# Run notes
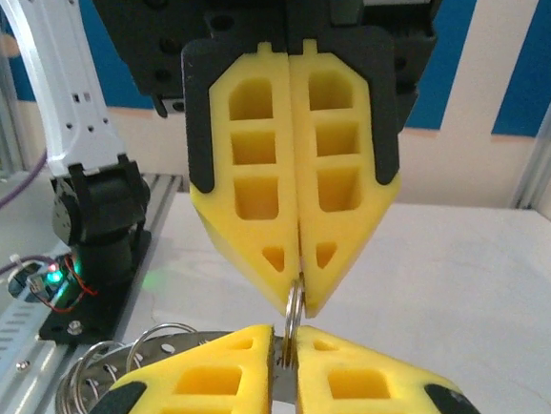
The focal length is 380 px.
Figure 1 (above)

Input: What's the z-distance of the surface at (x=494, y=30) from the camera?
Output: about 63.6 centimeters
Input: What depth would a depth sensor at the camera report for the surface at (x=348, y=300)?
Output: about 45.3 centimeters
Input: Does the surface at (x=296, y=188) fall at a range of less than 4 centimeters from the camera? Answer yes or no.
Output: no
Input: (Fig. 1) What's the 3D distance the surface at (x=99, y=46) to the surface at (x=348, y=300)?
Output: about 55.2 centimeters
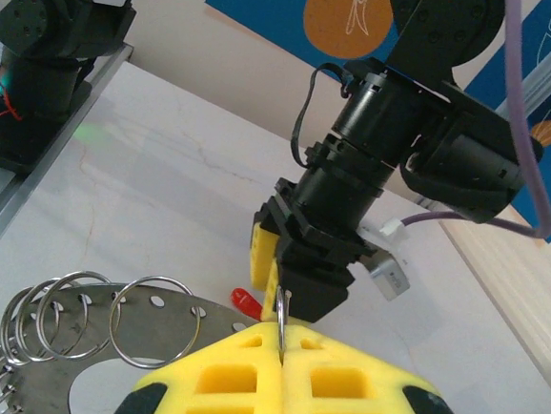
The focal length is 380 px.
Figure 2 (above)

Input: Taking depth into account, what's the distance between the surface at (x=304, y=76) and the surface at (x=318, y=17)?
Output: about 10.4 centimeters
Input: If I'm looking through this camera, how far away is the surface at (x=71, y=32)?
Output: about 30.8 centimeters
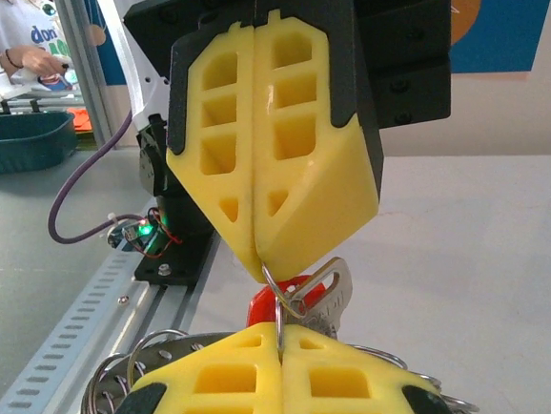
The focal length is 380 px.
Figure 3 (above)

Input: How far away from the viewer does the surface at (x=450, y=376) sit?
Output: about 28.4 centimeters
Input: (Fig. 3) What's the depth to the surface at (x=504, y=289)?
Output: about 36.2 centimeters
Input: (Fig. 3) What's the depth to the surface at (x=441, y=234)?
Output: about 45.0 centimeters
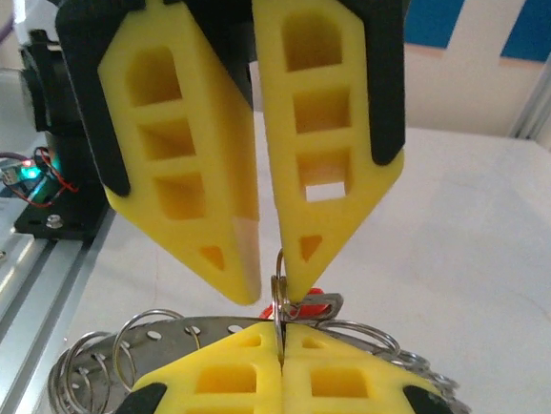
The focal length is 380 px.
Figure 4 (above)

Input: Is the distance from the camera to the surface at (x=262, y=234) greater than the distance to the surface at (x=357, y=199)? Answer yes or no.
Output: yes
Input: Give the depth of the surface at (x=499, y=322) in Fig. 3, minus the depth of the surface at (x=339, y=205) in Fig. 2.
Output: 6.9 centimeters
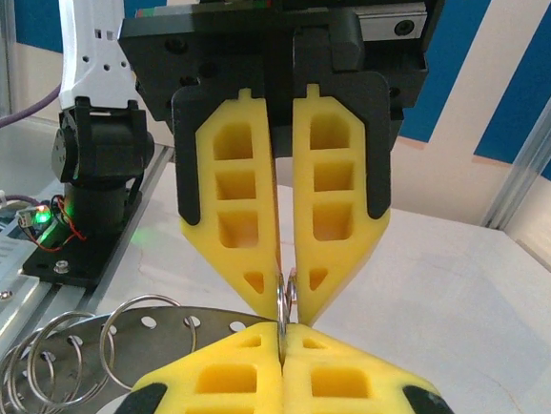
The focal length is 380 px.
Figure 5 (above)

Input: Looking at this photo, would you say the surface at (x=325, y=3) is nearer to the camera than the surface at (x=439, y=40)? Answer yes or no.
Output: yes
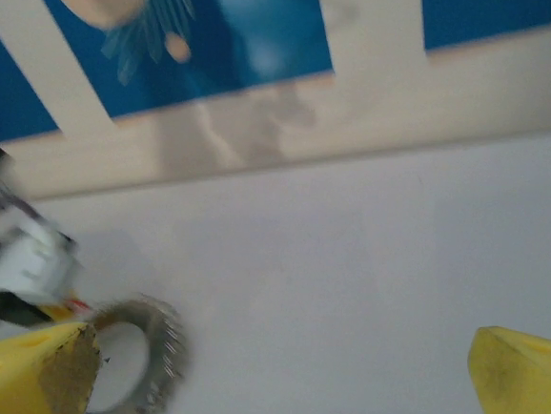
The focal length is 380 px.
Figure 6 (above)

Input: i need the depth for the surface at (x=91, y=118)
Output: about 69.3 centimeters
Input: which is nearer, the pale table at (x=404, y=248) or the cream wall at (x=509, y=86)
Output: the pale table
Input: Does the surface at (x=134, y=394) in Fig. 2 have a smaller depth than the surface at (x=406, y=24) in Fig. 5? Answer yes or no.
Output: yes
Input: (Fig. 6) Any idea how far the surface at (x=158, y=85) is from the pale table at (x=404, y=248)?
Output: about 46.8 centimeters
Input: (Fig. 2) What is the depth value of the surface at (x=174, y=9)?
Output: about 61.5 centimeters
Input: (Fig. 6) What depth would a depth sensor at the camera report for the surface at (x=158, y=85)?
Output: about 62.0 centimeters
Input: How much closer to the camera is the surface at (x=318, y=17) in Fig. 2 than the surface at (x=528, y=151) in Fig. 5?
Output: 12.4 centimeters
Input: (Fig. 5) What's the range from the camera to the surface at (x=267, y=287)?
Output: about 10.0 centimeters
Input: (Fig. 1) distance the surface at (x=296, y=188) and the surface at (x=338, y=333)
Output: about 35.2 centimeters
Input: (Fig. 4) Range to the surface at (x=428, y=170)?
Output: about 55.5 centimeters
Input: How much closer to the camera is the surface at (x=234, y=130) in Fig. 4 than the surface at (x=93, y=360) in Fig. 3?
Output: 22.5 centimeters
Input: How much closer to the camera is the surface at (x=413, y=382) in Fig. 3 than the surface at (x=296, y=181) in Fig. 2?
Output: 53.4 centimeters
